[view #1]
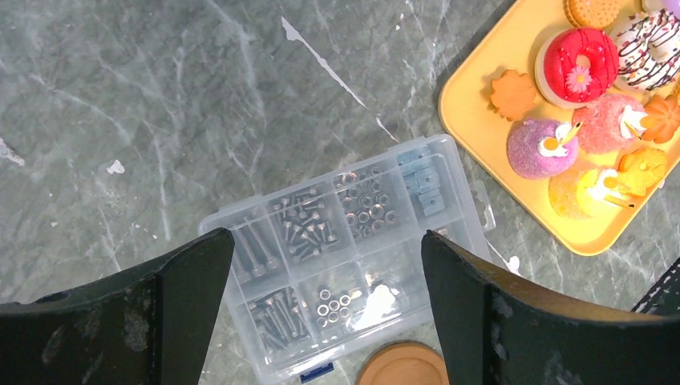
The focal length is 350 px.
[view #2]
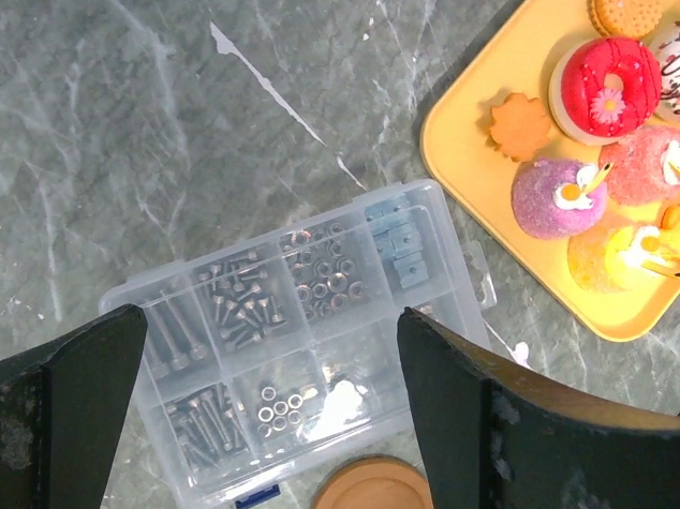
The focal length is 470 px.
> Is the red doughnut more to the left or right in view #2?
Right.
